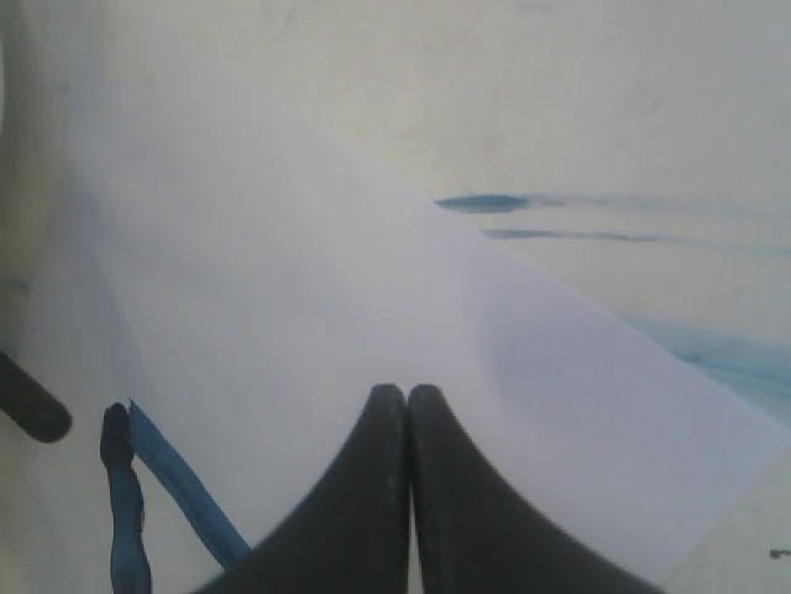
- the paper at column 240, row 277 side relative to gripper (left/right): left
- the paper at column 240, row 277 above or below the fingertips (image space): above
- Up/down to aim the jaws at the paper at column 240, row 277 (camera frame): up
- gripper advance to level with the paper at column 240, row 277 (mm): 47
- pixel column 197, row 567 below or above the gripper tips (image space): below
